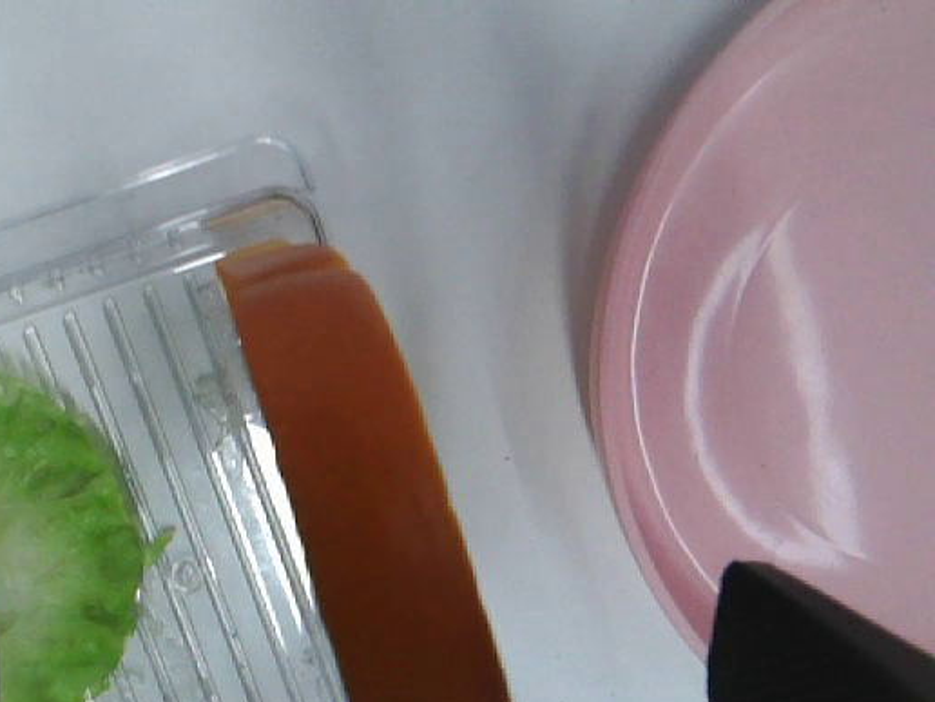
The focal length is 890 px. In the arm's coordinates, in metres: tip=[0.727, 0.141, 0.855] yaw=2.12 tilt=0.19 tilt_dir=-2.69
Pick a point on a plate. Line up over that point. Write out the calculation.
Plate: pixel (763, 349)
Where the gripper would land: (351, 631)
Gap right in the picture ≈ 0.111 m
Gap up in the picture ≈ 0.025 m
Picture right, in the arm's axes = (cos(yaw), sin(yaw)) = (cos(2.12), sin(2.12)) = (-0.522, 0.853)
Picture up, in the arm's axes = (-sin(yaw), cos(yaw)) = (-0.853, -0.522)
Move = gap right * picture right + gap up * picture up = 0.111 * (-0.522, 0.853) + 0.025 * (-0.853, -0.522) = (-0.079, 0.082) m
Goal = tip + move = (0.727, 0.141) + (-0.079, 0.082) = (0.648, 0.223) m
Length of the move = sqrt((-0.079)^2 + 0.082^2) = 0.114 m
Lined up before the move (within 0.02 m)? 0.114 >= 0.02, so no
